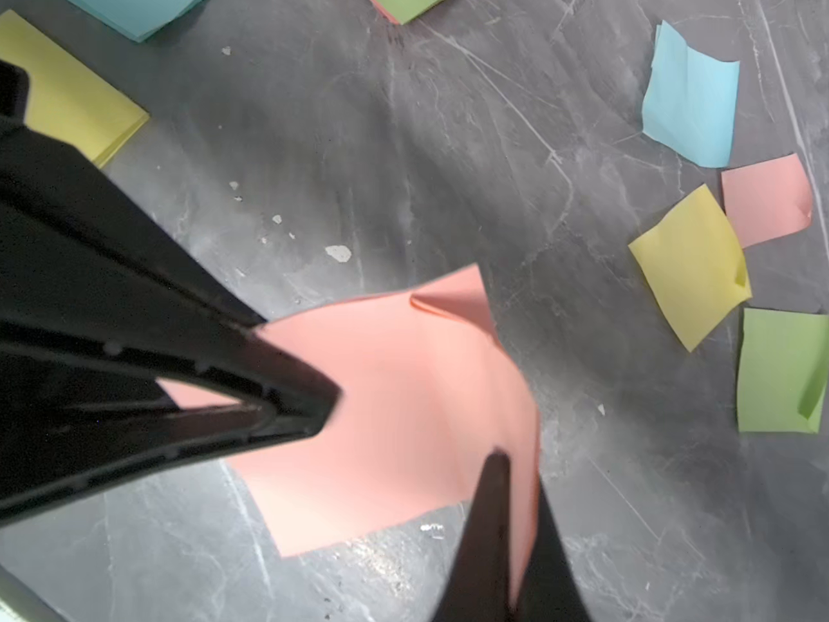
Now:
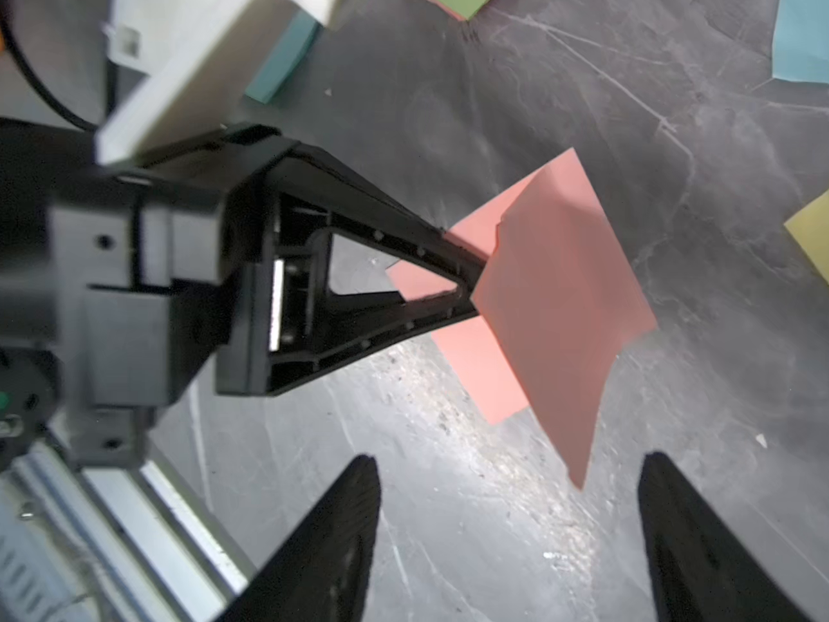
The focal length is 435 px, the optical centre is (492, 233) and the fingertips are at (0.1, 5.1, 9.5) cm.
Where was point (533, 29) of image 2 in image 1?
[454, 49]
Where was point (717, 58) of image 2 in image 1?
[594, 113]
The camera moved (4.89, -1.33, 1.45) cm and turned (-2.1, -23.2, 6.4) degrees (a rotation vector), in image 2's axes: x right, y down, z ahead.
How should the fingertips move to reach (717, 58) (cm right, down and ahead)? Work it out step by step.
Match in image 1: (594, 113)
Lens distortion: small
Corrected for the turn = (594, 113) rotated by (2.1, 23.2, -6.4) degrees = (795, 45)
Disparity in x = 795 - 717 = 78 px
Pixels from centre = 795 - 492 = 303 px
Depth = (focal length * move right - pixels from centre * move ahead) / disparity = (435 * 4.89 - 303 * 1.45) / 78 = (2127.15 - 439.35) / 78 = 1687.8 / 78 = 21.6 cm
Right of the camera ≈ 11.1 cm
Down from the camera ≈ -8.2 cm
Offset = (right, down, depth) - fingertips = (11.1, -8.2, 21.6) - (0.1, 5.1, 9.5) = (11.0, -13.3, 12.1) cm
Between the fingers? no
